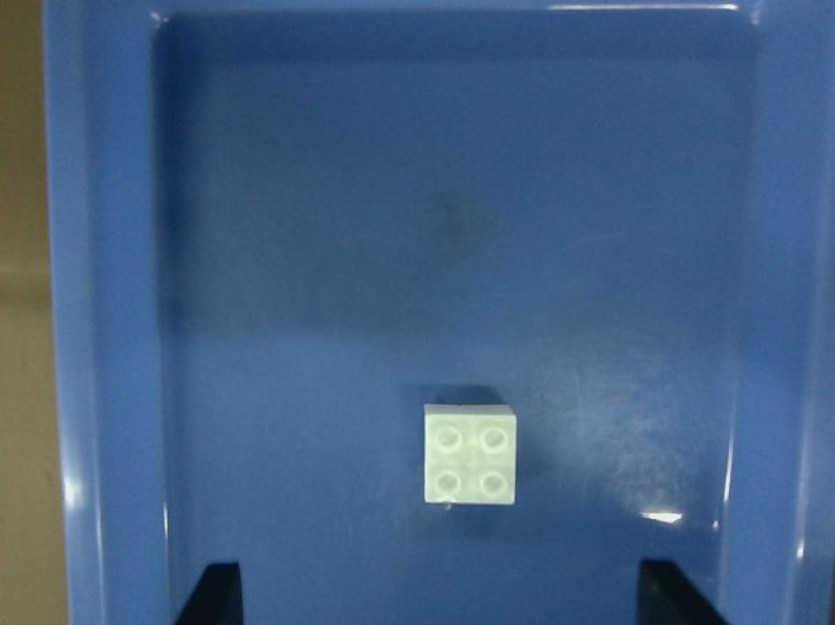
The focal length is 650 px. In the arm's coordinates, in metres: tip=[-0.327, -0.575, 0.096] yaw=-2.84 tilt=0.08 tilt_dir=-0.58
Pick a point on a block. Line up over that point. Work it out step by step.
Block: at (469, 438)
Spot straight below the gripper: (437, 479)
Gap right in the image ≈ 0.012 m
Gap up in the image ≈ 0.015 m
Image right, in the arm's axes = (cos(yaw), sin(yaw)) = (cos(-2.84), sin(-2.84)) = (-0.955, -0.297)
Image up, in the arm's axes = (-sin(yaw), cos(yaw)) = (0.297, -0.955)
Move = gap right · image right + gap up · image up = 0.012 · (-0.955, -0.297) + 0.015 · (0.297, -0.955) = (-0.007, -0.018) m
New position = tip + move = (-0.327, -0.575) + (-0.007, -0.018) = (-0.334, -0.593) m
Distance to move = √((-0.007)² + (-0.018)²) = 0.019 m
Lined up already (within 0.02 m)? 0.019 < 0.02, so yes
